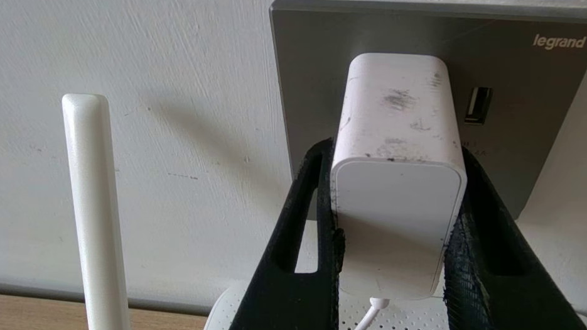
Input: Quick check: width of the adapter?
Output: around 1.2 inches
Input: What's the span of the adapter along its longest direction?
Output: around 2.9 inches
Input: Looking at this photo, what's the depth of the wall socket?
Output: around 4.8 inches
Input: how far is the adapter from the wall socket in real life
Output: around 2.2 inches
